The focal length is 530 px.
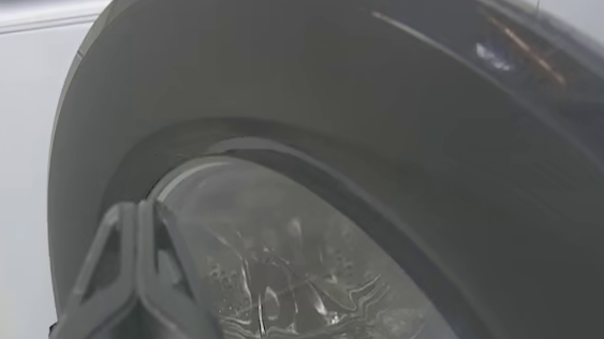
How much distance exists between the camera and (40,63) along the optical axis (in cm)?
41.2

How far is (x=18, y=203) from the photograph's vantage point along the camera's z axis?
0.424 m

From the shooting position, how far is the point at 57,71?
1.360 feet

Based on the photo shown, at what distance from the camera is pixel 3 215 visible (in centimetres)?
42.4

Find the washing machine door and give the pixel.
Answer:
[499, 164]

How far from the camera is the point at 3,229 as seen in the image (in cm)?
42.6
